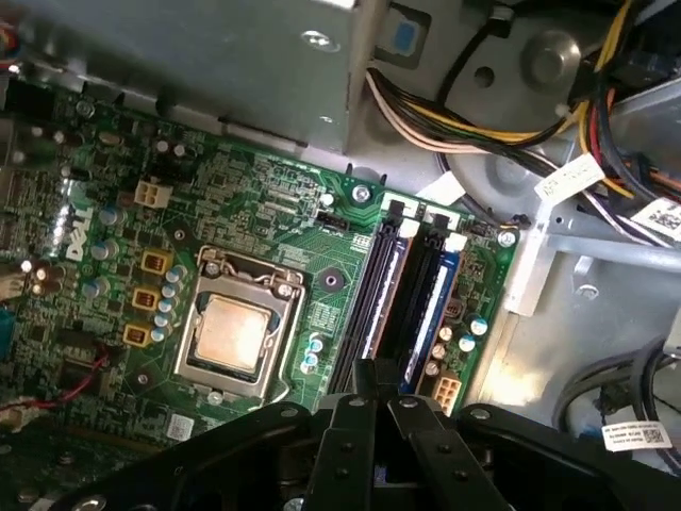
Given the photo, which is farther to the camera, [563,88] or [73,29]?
[563,88]

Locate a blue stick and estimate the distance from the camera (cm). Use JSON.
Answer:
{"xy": [430, 302], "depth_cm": 18.2}

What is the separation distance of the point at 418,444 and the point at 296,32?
8.7 cm

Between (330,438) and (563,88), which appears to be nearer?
(330,438)

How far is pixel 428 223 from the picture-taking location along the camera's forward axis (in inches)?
7.64

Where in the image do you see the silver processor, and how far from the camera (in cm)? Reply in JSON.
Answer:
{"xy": [232, 332], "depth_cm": 20.0}

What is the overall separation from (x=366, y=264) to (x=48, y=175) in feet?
0.51

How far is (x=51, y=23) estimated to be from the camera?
0.375 feet

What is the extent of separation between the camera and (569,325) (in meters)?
0.22

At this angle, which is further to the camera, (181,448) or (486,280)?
(486,280)

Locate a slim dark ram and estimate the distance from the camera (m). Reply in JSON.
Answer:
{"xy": [382, 291], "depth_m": 0.196}

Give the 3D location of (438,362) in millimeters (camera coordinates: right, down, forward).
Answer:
(46, 48, 199)

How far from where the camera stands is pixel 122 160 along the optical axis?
195mm

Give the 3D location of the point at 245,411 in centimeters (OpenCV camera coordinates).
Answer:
(-4.8, 7.6, 21.0)

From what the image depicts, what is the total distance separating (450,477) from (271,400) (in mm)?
142

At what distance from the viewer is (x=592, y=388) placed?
0.22m

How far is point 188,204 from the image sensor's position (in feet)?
0.65

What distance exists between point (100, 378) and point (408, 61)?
0.21m

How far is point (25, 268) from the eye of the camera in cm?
19.0

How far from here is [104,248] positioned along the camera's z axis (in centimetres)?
19.1
